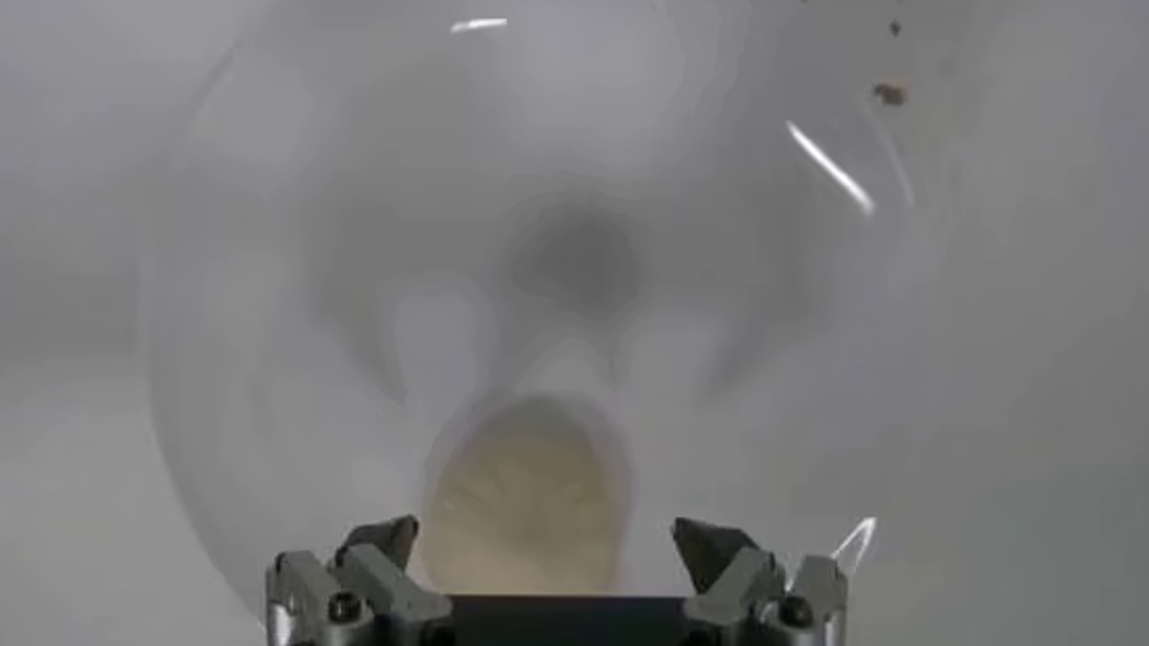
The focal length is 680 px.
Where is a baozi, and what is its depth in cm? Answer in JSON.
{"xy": [526, 491], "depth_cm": 28.6}
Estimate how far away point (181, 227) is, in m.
0.260
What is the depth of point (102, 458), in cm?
27.4
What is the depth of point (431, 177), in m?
0.277
